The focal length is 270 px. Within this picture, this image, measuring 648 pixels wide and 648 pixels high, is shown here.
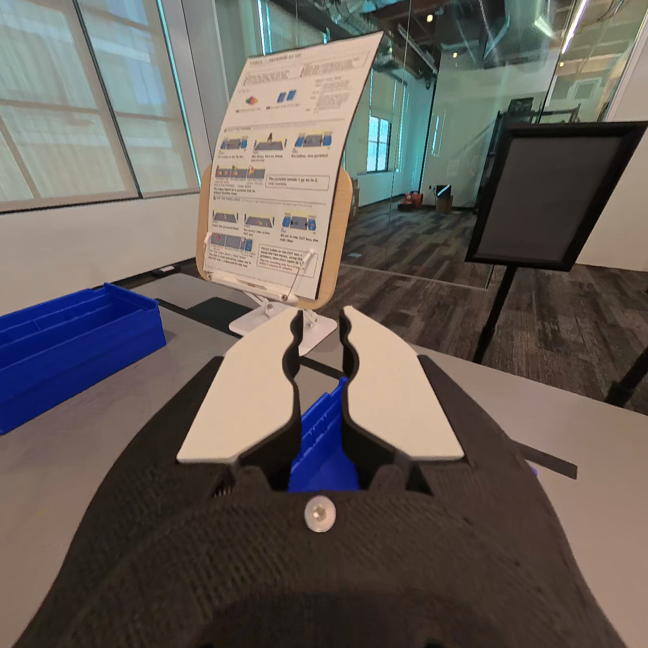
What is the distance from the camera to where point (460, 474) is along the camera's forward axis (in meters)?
0.060

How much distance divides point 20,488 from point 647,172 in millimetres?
4371

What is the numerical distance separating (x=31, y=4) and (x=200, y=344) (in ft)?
10.616

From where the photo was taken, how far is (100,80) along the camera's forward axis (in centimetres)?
233.4

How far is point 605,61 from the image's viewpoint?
2.657 meters

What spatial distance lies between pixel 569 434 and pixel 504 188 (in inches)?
21.62

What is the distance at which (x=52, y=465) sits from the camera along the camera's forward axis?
360 millimetres

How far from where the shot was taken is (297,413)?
0.074 m

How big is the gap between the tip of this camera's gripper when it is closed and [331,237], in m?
0.318

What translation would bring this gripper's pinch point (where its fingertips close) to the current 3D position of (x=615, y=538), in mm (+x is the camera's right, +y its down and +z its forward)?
(307, 232, 140)

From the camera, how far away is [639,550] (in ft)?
0.907

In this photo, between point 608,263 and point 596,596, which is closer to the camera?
point 596,596

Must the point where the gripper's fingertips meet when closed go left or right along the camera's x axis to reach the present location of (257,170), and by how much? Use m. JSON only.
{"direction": "left", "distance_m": 0.119}

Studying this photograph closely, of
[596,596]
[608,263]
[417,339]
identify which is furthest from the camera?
[608,263]

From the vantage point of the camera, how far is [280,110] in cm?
47.3

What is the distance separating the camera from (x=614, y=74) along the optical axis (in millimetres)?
2536

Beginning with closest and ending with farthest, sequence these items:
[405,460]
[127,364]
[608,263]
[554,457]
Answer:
[405,460]
[554,457]
[127,364]
[608,263]

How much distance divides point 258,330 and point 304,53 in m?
0.608

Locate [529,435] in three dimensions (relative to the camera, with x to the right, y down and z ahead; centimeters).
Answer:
(29.5, 16.0, 39.1)

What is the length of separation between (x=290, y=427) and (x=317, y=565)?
0.101 ft

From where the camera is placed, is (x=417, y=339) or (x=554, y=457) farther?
(x=417, y=339)

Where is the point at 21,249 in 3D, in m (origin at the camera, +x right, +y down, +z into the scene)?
(-2.381, -0.586, 2.142)

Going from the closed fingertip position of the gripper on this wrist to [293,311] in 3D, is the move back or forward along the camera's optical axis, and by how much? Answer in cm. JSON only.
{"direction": "back", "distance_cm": 2.4}

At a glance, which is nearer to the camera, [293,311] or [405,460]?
[405,460]

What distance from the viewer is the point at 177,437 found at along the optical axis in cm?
6.8

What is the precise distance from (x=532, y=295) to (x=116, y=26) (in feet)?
14.144

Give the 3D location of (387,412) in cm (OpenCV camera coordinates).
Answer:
(1.7, 2.4, 7.4)
